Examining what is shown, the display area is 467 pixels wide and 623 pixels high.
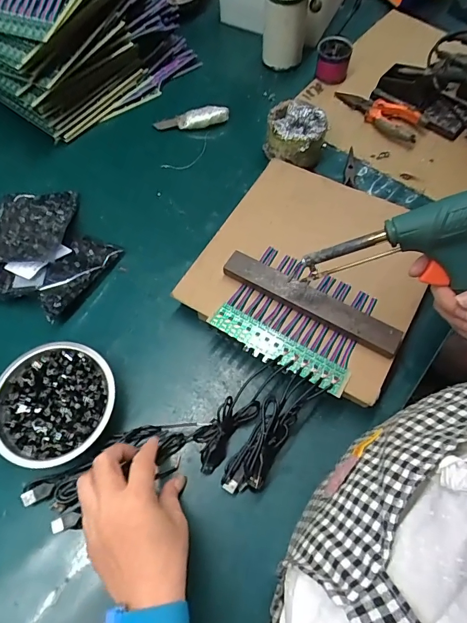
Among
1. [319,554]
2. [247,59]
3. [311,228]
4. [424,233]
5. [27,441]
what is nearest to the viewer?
[319,554]

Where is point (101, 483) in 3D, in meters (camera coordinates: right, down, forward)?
(-0.117, 0.152, 0.352)

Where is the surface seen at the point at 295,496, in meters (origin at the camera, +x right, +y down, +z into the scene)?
(0.063, 0.188, 0.405)

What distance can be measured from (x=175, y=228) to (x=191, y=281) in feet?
0.417

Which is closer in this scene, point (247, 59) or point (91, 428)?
point (91, 428)

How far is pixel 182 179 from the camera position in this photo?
60.3 cm

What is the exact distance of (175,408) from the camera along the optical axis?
450 mm

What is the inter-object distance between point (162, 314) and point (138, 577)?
0.941 feet

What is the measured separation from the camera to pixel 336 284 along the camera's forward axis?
47.8 centimetres

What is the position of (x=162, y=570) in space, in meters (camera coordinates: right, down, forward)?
(-0.055, 0.202, 0.310)

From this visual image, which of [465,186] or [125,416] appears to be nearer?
[125,416]

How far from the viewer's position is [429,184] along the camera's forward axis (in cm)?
60.1

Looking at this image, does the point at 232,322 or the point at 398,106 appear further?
the point at 398,106

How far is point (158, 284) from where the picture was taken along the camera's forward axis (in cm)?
53.1

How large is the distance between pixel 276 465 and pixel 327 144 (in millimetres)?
490

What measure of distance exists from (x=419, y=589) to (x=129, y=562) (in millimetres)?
219

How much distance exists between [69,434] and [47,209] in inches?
12.16

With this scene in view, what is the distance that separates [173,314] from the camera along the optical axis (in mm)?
511

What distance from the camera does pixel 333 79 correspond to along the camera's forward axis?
696mm

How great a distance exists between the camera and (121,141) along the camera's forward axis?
0.655m

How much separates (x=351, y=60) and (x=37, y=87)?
1.656 feet

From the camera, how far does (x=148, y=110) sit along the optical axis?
69.1 centimetres

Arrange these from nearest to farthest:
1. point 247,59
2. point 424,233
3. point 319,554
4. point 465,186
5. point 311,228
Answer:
point 319,554 < point 424,233 < point 311,228 < point 465,186 < point 247,59
